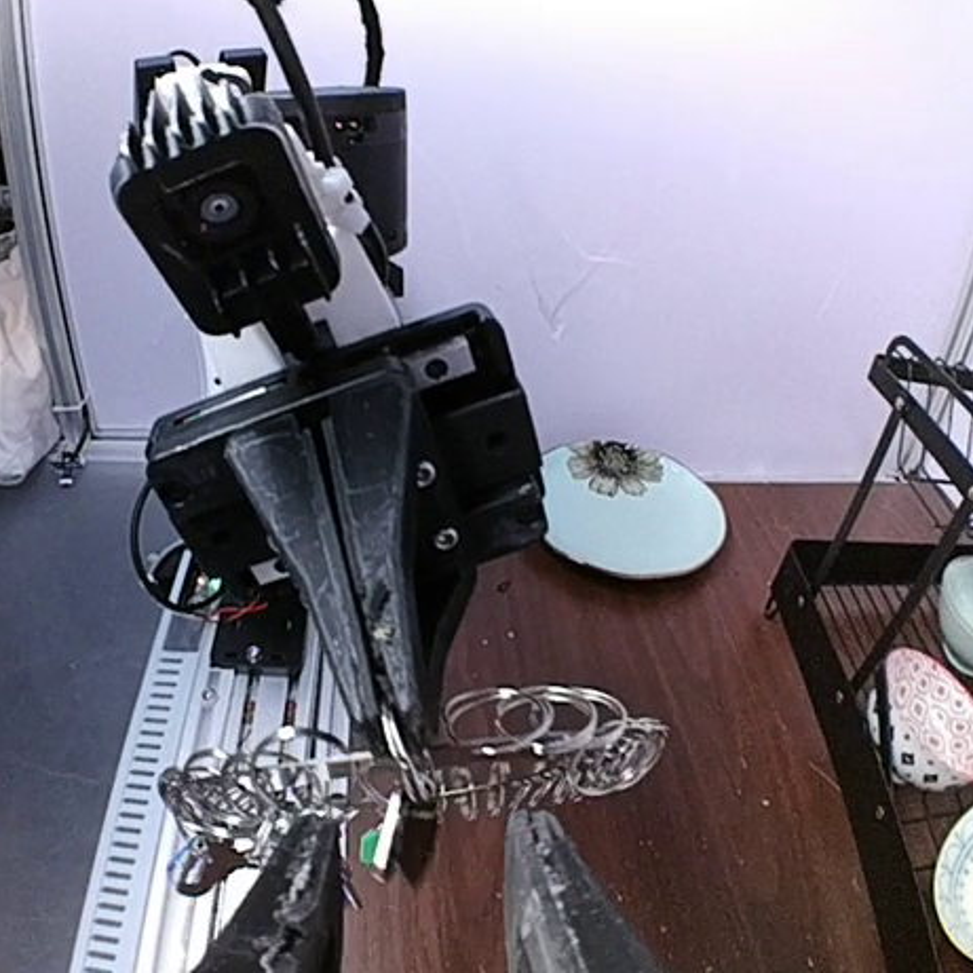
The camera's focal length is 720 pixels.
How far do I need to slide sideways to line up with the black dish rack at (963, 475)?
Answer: 30.7 centimeters right
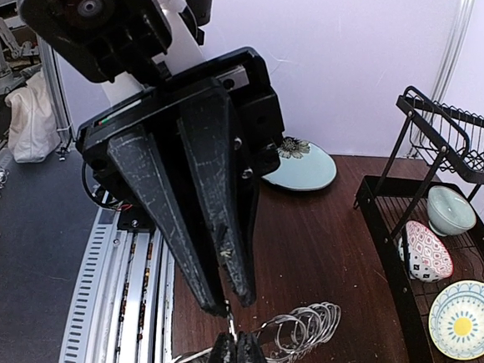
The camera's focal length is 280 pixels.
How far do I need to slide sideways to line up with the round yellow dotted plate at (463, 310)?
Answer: 36.4 centimeters right
